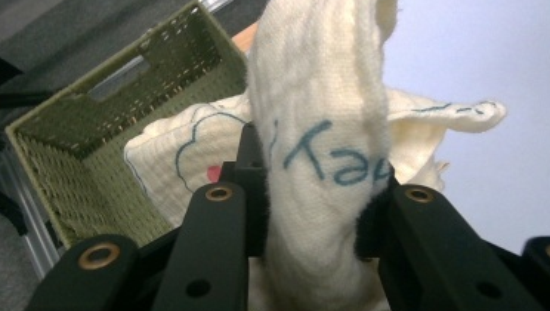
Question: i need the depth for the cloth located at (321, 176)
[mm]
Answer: The camera is 74 mm from the cloth located at (321, 176).

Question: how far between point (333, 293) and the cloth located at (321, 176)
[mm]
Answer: Around 35 mm, point to point.

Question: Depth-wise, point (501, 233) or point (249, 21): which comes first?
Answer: It's point (501, 233).

